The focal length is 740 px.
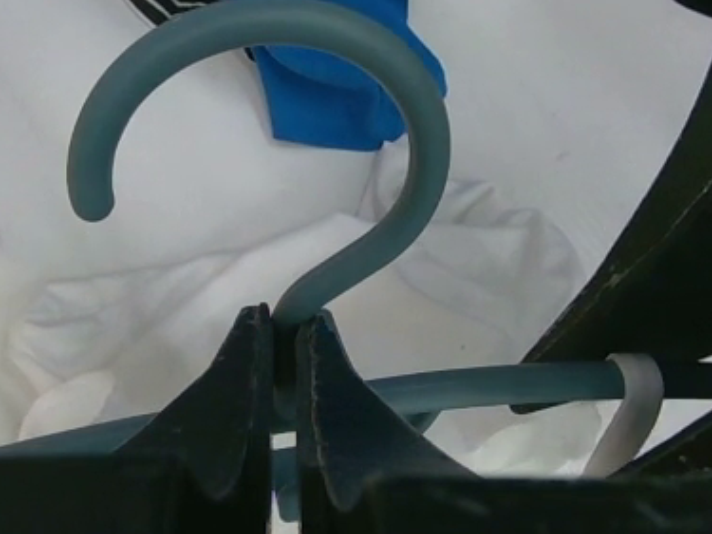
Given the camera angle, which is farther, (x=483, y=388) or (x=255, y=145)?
(x=255, y=145)

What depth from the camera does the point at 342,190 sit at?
15.19 inches

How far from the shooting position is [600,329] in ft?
0.57

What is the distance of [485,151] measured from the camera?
412mm

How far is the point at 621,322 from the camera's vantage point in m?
0.17

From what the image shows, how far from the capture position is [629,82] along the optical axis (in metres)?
0.45

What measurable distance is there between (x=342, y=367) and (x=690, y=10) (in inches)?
17.77

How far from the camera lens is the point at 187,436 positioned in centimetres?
8.4

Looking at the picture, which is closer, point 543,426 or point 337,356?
point 337,356

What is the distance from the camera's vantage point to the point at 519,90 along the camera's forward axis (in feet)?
1.40

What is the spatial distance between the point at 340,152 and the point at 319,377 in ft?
0.96

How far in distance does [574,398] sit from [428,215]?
6.6 cm

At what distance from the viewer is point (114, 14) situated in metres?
0.38

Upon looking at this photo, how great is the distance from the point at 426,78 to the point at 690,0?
43.4 centimetres

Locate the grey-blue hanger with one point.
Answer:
(412,118)

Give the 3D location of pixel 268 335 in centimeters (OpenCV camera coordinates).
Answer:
(-1.5, 1.2, 12.9)

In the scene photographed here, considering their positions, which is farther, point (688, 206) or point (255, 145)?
point (255, 145)

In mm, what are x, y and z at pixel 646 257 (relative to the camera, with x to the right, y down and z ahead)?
(61, -2, 162)
